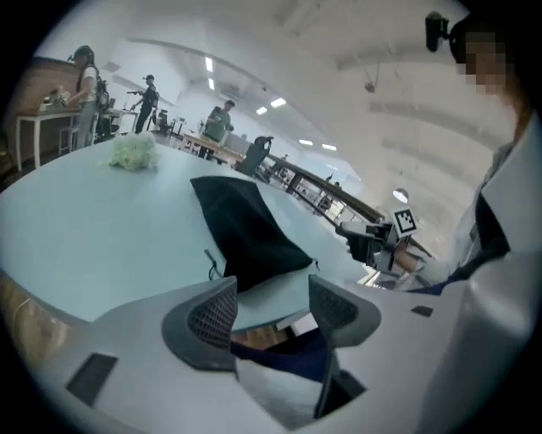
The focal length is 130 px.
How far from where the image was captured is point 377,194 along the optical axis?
4822mm

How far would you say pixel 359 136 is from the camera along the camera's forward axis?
112.60 inches

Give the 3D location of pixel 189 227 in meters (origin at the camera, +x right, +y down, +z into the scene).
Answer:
(-0.155, 0.022, 0.216)

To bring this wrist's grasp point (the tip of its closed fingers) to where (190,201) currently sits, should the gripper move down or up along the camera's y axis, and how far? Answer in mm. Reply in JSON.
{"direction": "up", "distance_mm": 89}

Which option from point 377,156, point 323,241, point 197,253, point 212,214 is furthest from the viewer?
point 377,156

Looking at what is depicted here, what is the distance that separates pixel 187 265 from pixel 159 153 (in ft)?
1.804

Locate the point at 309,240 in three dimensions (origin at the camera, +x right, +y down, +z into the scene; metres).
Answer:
(0.140, 0.091, 0.461)

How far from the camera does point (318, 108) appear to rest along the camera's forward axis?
215.9cm

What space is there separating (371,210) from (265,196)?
636 mm

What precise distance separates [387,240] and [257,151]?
4.798 feet

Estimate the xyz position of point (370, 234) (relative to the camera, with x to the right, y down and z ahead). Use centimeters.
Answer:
(22.0, 4.1, 24.3)

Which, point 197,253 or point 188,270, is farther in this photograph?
point 197,253

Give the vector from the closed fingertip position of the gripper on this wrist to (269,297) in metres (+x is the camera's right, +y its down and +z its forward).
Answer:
(-0.011, 0.077, 0.075)

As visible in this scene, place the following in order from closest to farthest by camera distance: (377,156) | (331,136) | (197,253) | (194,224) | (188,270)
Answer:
(188,270), (197,253), (194,224), (331,136), (377,156)

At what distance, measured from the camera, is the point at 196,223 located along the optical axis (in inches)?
9.25

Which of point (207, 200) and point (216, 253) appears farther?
point (207, 200)

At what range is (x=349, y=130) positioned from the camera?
2682 mm

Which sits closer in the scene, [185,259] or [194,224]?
[185,259]

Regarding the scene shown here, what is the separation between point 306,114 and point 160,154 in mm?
2812

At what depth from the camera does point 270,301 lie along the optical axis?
178 millimetres

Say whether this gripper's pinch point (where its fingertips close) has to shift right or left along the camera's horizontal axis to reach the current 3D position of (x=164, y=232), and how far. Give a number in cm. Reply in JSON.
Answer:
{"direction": "left", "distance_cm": 18.5}

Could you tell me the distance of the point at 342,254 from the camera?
20.26 inches

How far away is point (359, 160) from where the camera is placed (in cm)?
343.0

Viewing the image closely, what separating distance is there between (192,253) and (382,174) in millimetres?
6315

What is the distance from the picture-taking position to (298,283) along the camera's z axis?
242mm

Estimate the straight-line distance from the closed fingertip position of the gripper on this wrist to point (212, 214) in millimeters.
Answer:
223

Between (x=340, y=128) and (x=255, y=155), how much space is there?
2.681 metres
